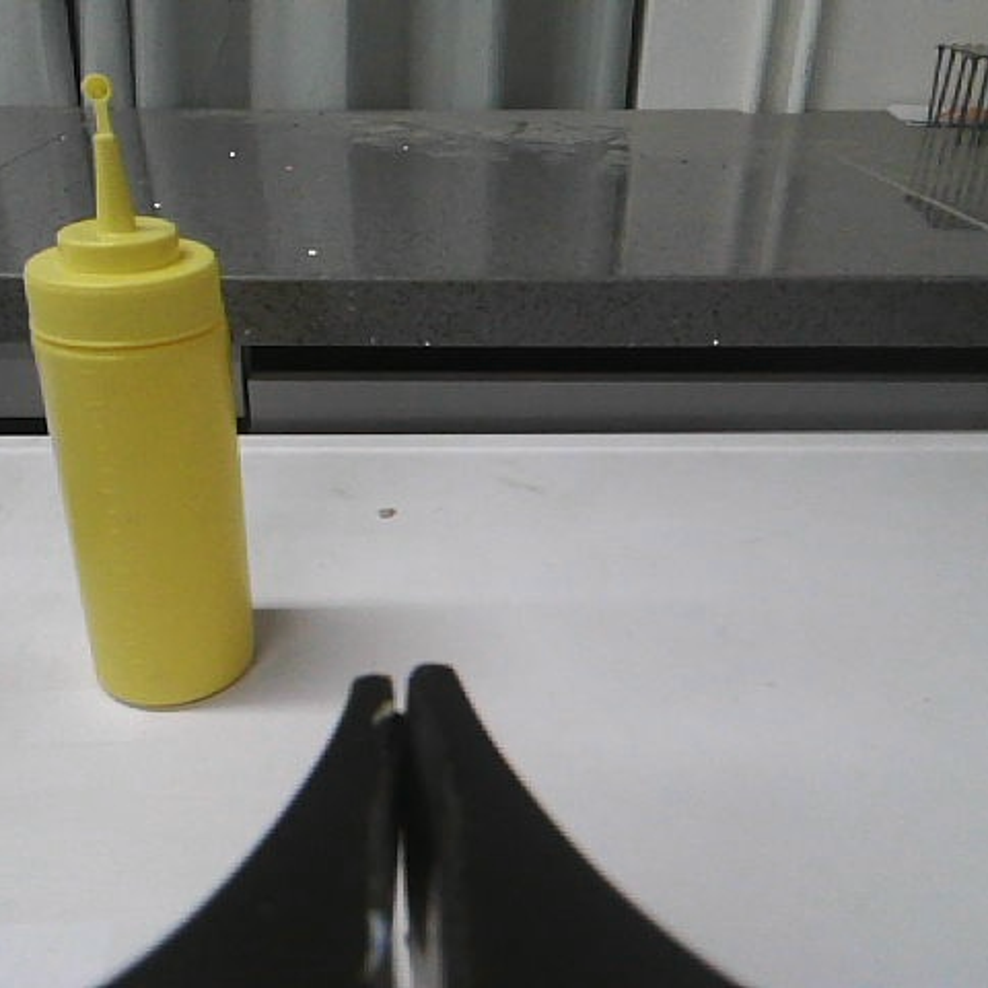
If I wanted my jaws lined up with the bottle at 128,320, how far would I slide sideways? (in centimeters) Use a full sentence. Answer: The left-right offset of the bottle at 128,320 with respect to the end effector is 8.8cm left.
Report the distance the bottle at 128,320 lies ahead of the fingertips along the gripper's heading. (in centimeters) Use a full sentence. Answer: Looking down the gripper's axis, the fingertips are behind the bottle at 128,320 by 20.7cm.
